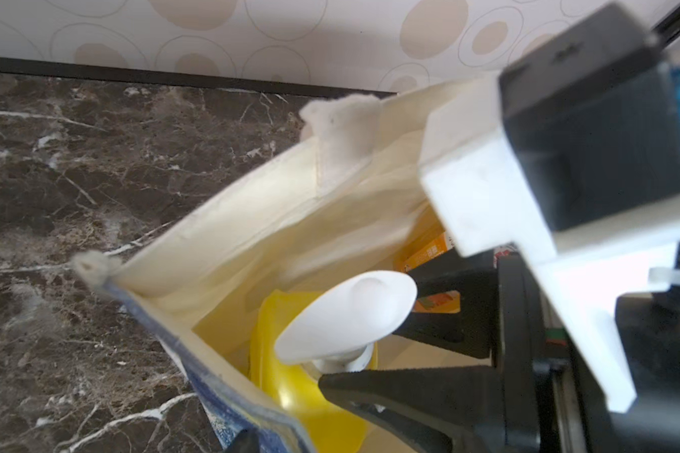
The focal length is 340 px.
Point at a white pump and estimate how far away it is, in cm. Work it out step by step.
Position in the image: (361, 309)
Endpoints: (311, 362), (397, 272)
Apparent size = √((397 - 311)² + (362 - 272)²) = 124 px
True size ≈ 4.7 cm
Distance = focal length × true size / apparent size = 340 × 4.7 / 124 = 12.9 cm
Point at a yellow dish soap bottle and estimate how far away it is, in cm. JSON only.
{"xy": [317, 332], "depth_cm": 12.9}
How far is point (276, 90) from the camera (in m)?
0.50
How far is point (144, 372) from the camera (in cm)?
33.3
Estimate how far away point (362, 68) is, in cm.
55.0
